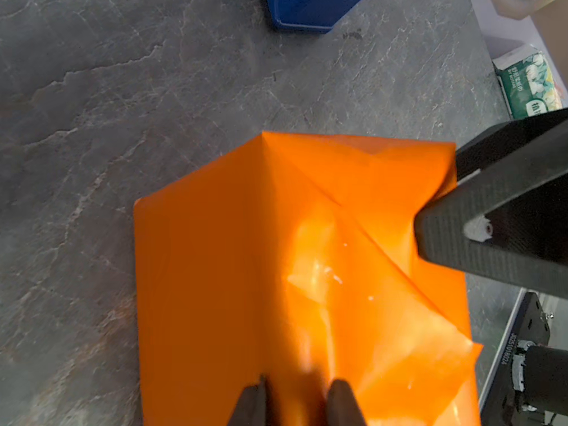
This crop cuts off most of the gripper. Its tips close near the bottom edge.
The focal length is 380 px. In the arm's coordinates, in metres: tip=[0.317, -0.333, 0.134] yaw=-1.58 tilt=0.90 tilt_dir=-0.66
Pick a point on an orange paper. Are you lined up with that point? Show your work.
Orange paper: at (289, 286)
Going straight down, the gripper lands at: (232, 389)
Error right in the picture ≈ -0.005 m, after correcting for the viewing angle (in raw pixels, the point is right of the landing spot)
Error up in the picture ≈ 0.028 m
Picture right, in the arm's axes = (cos(yaw), sin(yaw)) = (cos(-1.58), sin(-1.58)) = (-0.009, -1.000)
Picture up, in the arm's axes = (-sin(yaw), cos(yaw)) = (1.000, -0.009)
Move = error right × picture right + error up × picture up = -0.005 × (-0.009, -1.000) + 0.028 × (1.000, -0.009) = (0.028, 0.005) m
Goal = tip + move = (0.317, -0.333) + (0.028, 0.005) = (0.345, -0.328) m
Distance to move = √(0.028² + 0.005²) = 0.028 m
Lined up (within 0.02 m)? 0.028 ≥ 0.02, so no
